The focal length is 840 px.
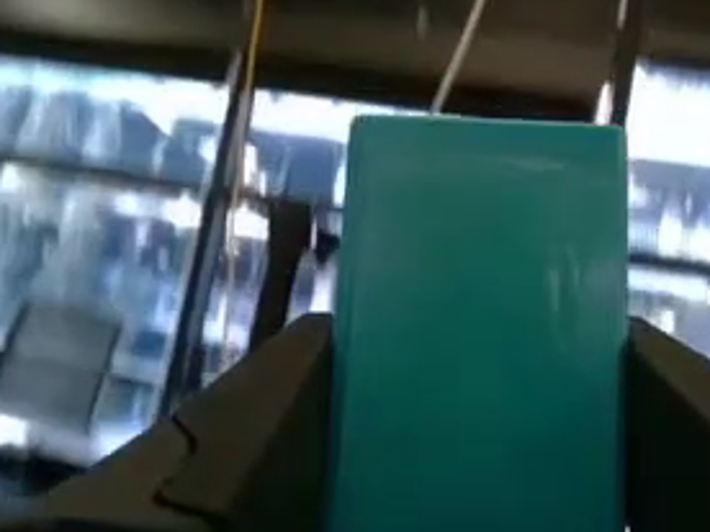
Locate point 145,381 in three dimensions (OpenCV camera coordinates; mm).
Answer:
(-853, 466, 3476)

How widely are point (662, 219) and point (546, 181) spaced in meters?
3.243

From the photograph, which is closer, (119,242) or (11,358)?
(11,358)

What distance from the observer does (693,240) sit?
3.101 meters

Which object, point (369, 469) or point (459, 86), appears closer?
point (369, 469)

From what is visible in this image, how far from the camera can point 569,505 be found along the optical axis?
0.298 feet

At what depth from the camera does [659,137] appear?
123.46 inches

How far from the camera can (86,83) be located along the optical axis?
3.627 metres

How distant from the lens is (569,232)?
0.097 meters

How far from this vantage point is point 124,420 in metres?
3.470

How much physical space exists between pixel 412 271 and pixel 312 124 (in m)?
3.351

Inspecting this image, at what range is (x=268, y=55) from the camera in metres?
3.348

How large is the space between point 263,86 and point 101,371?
1.296 metres

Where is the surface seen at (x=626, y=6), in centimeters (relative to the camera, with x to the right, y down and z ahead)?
(103.3, -98.9, 306.3)

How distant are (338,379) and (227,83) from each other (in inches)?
135.29

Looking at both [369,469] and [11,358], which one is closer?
[369,469]

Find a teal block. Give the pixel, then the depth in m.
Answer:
(482, 379), 0.095 m

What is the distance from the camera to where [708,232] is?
309.1cm
